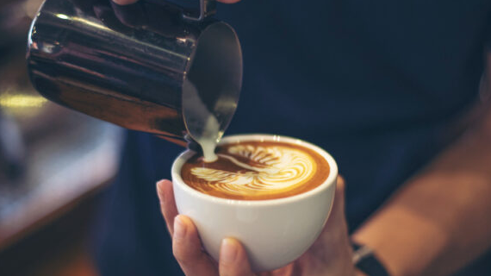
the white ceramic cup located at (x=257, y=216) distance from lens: 0.309 m
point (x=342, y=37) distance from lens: 0.475 m
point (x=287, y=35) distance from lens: 0.468 m
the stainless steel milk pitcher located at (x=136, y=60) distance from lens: 0.318 m
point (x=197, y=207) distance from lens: 0.318 m
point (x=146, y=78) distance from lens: 0.318 m
